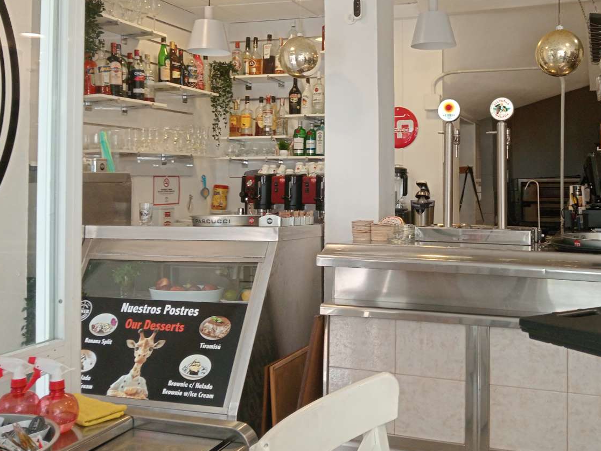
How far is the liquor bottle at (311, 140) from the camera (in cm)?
469.8
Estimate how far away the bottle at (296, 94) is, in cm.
475.0
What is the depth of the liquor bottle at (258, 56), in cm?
492.2
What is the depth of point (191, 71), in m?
4.511
